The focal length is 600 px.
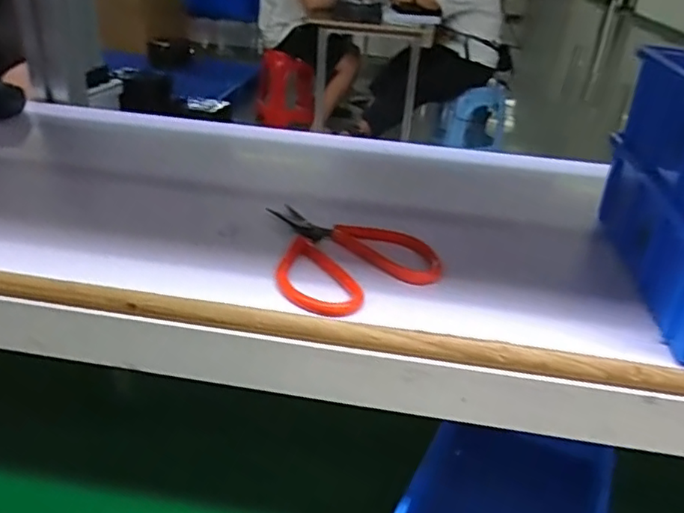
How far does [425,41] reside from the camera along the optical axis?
2.62m

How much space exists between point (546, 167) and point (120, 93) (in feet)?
7.83

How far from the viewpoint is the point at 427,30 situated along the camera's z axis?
2.58m

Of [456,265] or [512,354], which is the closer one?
[512,354]

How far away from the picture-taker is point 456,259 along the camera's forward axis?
0.49 m

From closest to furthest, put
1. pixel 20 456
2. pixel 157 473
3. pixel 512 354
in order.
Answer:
pixel 512 354 → pixel 20 456 → pixel 157 473

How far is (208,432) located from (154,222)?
230mm

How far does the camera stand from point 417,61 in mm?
2572

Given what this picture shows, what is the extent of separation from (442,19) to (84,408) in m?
2.38

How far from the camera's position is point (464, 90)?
2754mm

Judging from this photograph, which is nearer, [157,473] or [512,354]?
[512,354]

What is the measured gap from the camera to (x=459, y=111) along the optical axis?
110.11 inches

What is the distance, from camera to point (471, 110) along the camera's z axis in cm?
280.9

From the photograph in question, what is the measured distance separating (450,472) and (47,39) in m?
0.54

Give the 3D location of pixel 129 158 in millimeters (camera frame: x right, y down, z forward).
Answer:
(-209, -97, 587)

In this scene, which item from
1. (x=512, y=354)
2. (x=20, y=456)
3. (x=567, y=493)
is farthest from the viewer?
(x=20, y=456)

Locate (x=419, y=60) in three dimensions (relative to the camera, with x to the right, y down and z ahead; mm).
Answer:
(336, -851, 2582)

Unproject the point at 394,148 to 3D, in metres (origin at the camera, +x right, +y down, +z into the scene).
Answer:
(0.050, -0.103, 0.569)

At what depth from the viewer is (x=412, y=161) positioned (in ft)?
1.89

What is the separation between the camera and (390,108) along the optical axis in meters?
2.64

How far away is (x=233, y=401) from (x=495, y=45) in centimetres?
242.5

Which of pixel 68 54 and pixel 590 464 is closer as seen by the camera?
pixel 590 464

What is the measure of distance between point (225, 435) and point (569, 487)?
34.5cm
